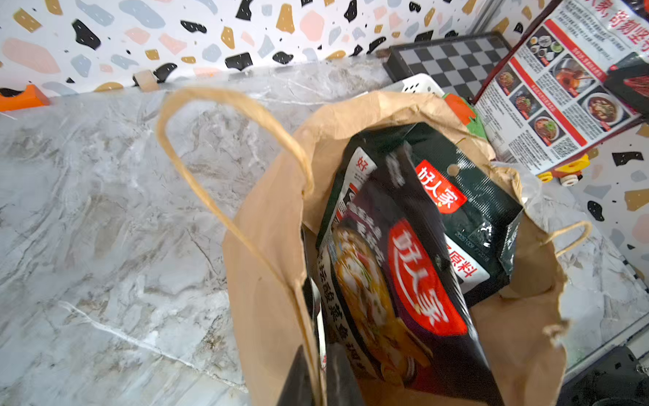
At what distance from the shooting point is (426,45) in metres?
0.618

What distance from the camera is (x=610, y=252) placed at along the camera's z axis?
1.668ft

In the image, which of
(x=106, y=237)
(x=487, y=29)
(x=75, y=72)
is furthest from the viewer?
(x=487, y=29)

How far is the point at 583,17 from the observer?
33.1 cm

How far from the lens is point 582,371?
39.3cm

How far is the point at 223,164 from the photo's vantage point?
17.58 inches

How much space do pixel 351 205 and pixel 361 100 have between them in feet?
0.239

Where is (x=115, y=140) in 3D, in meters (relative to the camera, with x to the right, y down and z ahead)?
(-0.363, -0.101, 0.432)

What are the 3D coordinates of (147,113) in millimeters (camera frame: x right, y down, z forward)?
(-328, -154, 465)

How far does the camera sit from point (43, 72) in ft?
1.415

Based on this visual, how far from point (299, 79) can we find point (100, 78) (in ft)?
1.238

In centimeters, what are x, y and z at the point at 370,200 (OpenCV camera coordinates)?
(3.3, -0.1, 18.1)

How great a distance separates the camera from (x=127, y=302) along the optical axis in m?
0.334

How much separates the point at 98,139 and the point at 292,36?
41.8 centimetres

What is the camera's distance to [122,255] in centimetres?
35.8

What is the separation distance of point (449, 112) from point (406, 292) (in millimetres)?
150

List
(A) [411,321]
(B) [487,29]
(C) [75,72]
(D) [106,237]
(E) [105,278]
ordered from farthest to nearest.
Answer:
(B) [487,29], (C) [75,72], (D) [106,237], (E) [105,278], (A) [411,321]

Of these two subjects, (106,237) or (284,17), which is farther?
(284,17)

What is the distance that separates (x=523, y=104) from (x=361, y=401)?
1.641ft

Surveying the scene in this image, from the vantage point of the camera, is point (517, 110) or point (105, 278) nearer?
point (105, 278)

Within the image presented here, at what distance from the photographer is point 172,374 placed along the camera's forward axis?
30.9 cm

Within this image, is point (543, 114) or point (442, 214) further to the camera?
point (543, 114)

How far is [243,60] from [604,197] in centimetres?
86.6
